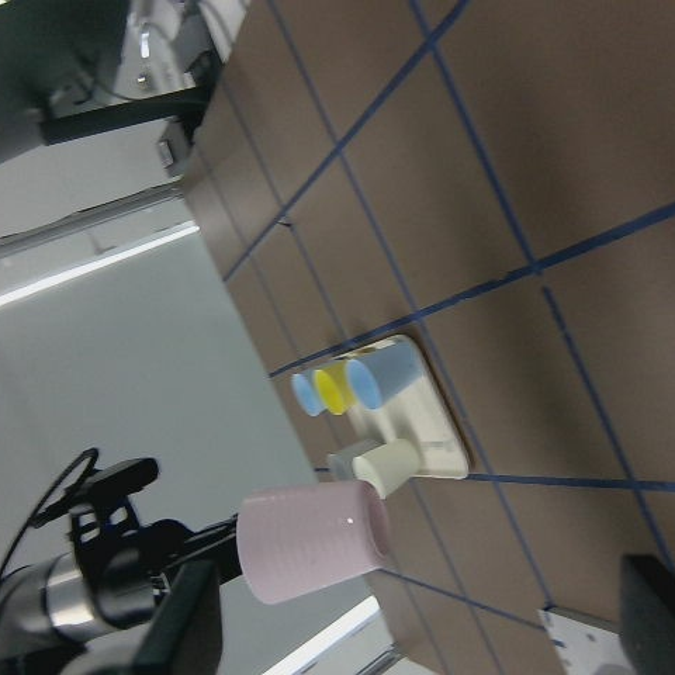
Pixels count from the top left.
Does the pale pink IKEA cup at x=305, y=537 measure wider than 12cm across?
nope
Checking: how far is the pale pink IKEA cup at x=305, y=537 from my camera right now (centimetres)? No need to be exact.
41cm, roughly.
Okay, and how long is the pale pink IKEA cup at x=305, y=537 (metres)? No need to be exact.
I'd say 0.10m.
